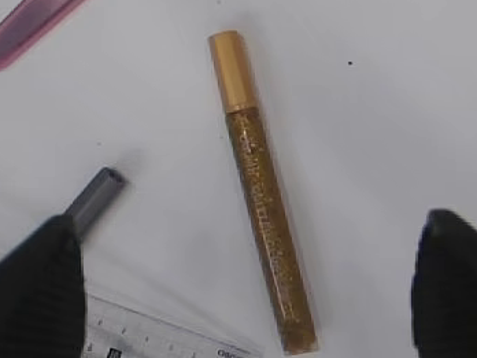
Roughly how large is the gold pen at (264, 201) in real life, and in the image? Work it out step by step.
Physical size ≈ 12.9 cm
Endpoints: (222, 32), (302, 353)
Size in pixels = sqrt((302 - 222)^2 + (353 - 32)^2) = 331 px
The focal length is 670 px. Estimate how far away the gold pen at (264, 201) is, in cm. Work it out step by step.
Depth = focal length * physical size / size in pixels = 670 * 12.9 / 331 = 26.1 cm
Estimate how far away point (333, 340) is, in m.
0.27
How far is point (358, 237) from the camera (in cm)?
27.1
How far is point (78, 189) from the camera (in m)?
0.28
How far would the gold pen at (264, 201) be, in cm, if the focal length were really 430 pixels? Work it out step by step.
Depth = focal length * physical size / size in pixels = 430 * 12.9 / 331 = 16.8 cm
